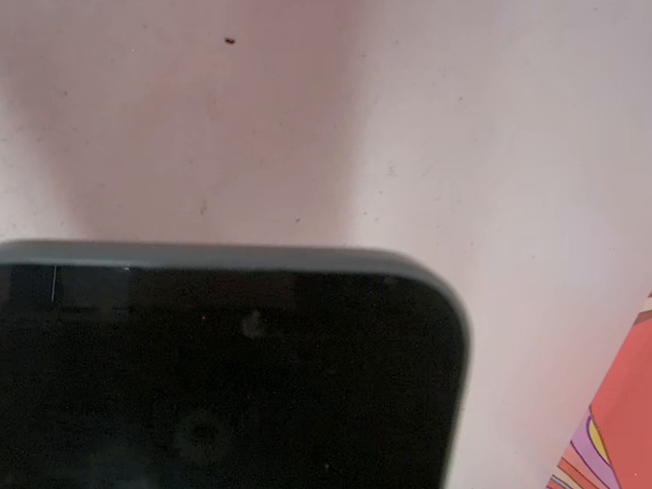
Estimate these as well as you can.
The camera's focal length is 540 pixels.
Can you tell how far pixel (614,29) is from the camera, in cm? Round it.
Around 26 centimeters.
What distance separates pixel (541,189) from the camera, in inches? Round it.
About 12 inches.
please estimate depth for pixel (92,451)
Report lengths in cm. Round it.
The depth is 7 centimeters.
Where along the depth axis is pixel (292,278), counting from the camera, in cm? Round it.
Approximately 7 centimeters.
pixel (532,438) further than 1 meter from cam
Nope.
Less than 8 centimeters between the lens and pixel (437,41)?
Nope.
